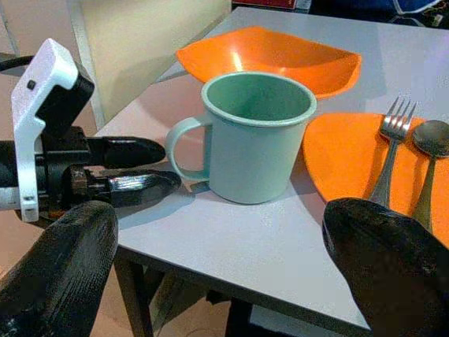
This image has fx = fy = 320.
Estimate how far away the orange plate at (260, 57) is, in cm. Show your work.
Actual size ≈ 18.7 cm
Opposite edges: (185, 47), (359, 72)
Size in pixels = √((359 - 185)² + (72 - 47)²) = 176 px
Depth = focal length × actual size / size in pixels = 320 × 18.7 / 176 = 34.0 cm
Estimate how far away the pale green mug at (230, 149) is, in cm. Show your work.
Actual size ≈ 10.4 cm
Opposite edges: (215, 192), (259, 72)
Size in pixels = √((259 - 215)² + (192 - 72)²) = 128 px
Depth = focal length × actual size / size in pixels = 320 × 10.4 / 128 = 26.0 cm
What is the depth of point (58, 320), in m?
0.06
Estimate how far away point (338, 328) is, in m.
0.20
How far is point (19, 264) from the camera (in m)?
0.07
